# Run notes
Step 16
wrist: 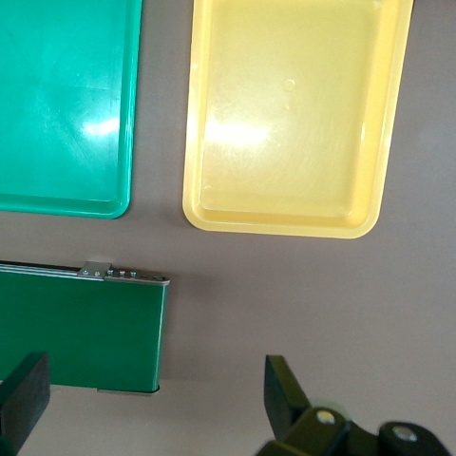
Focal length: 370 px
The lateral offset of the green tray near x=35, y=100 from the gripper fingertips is 0.183 m left.
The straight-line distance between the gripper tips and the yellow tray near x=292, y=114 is 0.421 m.
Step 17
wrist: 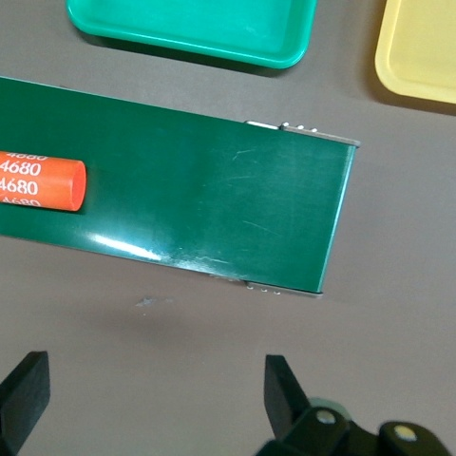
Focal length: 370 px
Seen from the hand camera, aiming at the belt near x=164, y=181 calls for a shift up.
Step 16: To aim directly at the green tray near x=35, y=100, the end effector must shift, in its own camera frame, up.
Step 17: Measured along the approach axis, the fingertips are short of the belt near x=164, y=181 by 0.201 m.
